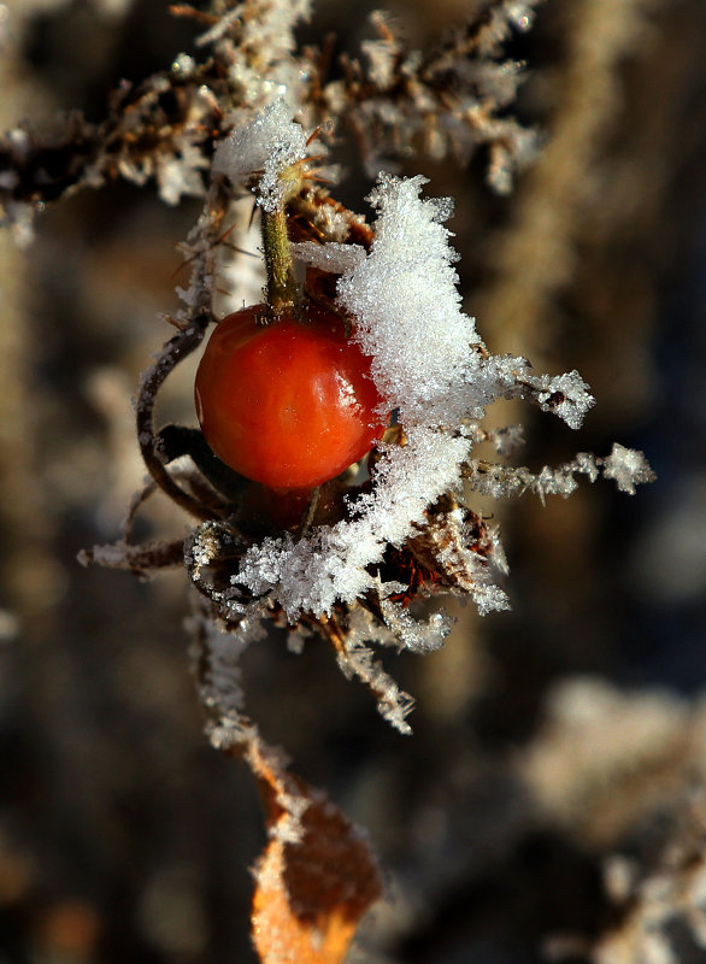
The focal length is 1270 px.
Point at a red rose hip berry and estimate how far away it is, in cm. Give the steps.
Position in the image: (287, 399)
Edges: (207, 344), (369, 450)
Apparent size = √((369 − 207)² + (450 − 344)²) = 194 px
Actual size ≈ 1.5 cm
Distance = focal length × actual size ÷ apparent size = 1270 × 1.5 ÷ 194 = 9.8 cm
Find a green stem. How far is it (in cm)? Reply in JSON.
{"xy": [278, 262], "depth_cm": 9.5}
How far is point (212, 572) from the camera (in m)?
0.10
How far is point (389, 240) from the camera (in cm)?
9.9
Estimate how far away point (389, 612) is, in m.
0.10
